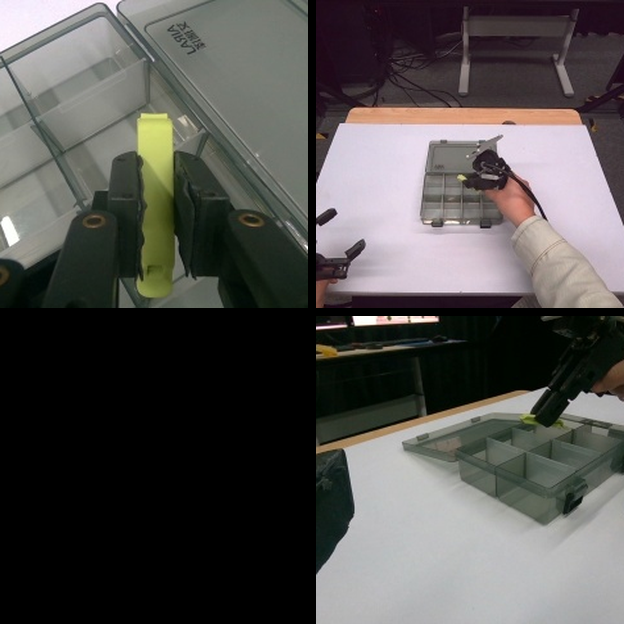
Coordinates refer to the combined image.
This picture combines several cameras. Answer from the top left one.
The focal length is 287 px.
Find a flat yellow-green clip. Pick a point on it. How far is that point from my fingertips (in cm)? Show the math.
Where the fingertips would meet: pixel (152, 174), depth ~ 11.2 cm
Flat yellow-green clip: pixel (154, 198), depth ~ 8.9 cm
Forward = object depth - fingertip depth = 8.9 - 11.2 = -2.3 cm
Right of the fingertips ~ -0.1 cm
Down from the fingertips ~ 0.6 cm
Distance = sqrt(forward**2 + right**2 + down**2) = sqrt((-2.3)**2 + (-0.1)**2 + 0.6**2) = 2.4 cm
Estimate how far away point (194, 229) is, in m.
0.073
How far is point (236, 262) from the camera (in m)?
0.061
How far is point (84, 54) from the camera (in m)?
0.180
